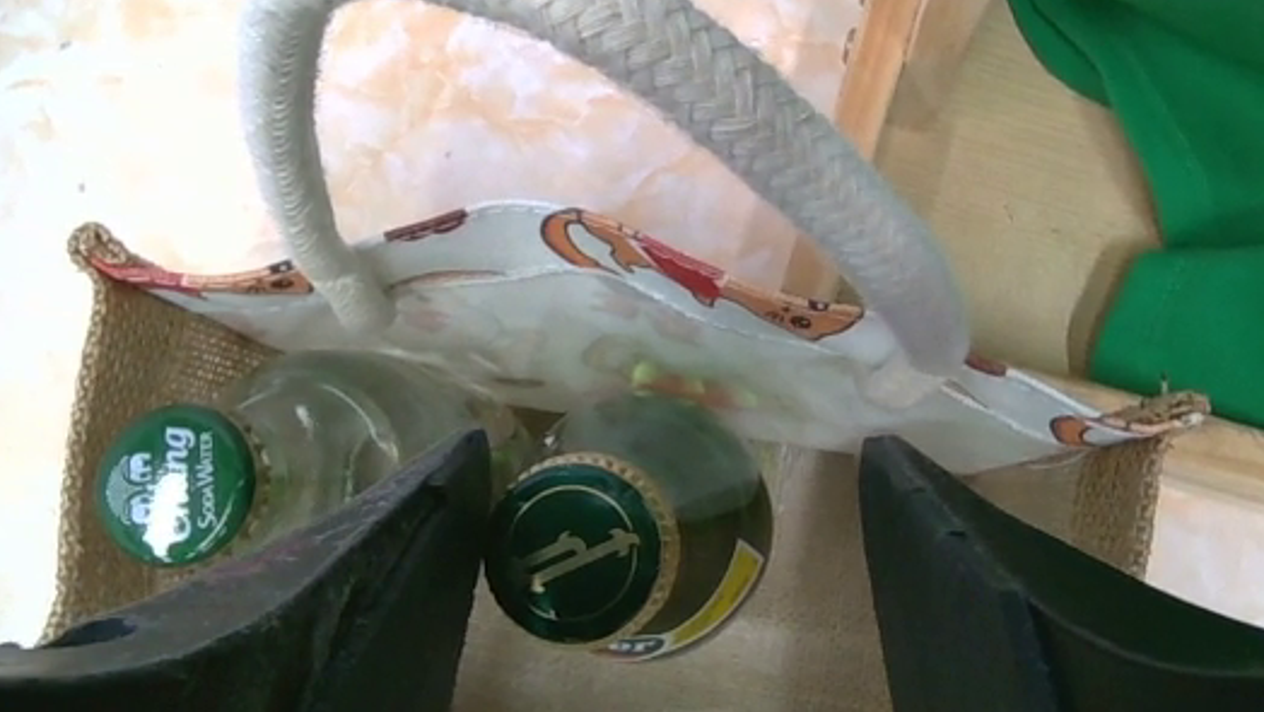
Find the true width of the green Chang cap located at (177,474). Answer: 1.0 inches
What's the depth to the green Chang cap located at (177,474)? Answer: 6.0 inches
